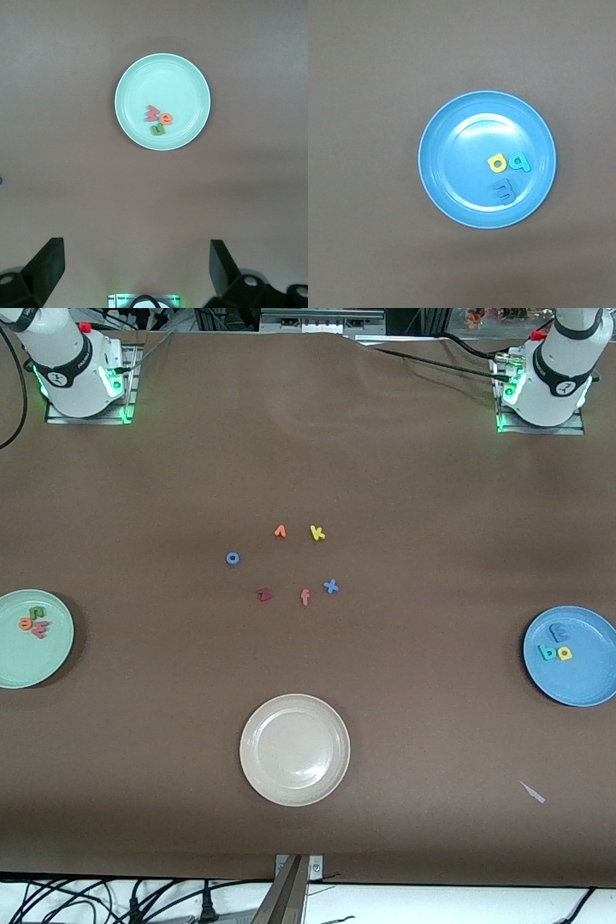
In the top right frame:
How wide does the blue plate at pixel 448,165 measure (centimetres)? Answer: Probably around 19.8cm.
